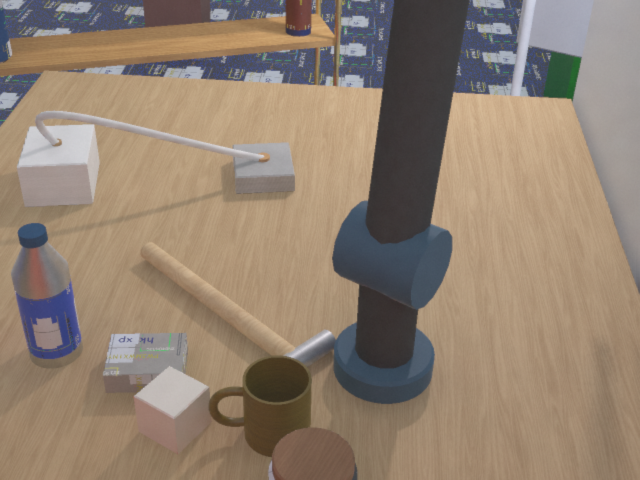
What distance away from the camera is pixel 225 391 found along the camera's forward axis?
910 mm

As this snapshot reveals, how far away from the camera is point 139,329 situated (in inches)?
42.87

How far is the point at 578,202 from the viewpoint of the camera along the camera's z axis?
135.0 cm

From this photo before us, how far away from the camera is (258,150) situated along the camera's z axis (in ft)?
4.578

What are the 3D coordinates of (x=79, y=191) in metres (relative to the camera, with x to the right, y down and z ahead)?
(-0.356, -0.072, 1.299)

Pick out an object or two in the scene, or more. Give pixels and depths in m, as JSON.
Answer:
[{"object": "hammer", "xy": [235, 312], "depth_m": 1.081}, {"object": "cube", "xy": [173, 409], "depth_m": 0.905}]

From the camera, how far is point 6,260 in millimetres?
1198

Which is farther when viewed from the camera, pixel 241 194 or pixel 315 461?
pixel 241 194

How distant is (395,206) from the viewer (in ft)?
2.872

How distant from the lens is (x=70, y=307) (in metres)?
1.004

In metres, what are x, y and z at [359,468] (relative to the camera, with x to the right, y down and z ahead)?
(0.041, 0.239, 0.919)

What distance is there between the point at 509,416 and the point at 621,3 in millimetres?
731

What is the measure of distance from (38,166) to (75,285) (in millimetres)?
216

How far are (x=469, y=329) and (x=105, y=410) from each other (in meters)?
0.452

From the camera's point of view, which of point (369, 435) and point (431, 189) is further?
point (369, 435)

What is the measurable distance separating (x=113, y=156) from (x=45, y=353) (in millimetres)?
495

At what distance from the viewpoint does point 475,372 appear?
104.0cm

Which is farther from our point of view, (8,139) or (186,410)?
(8,139)
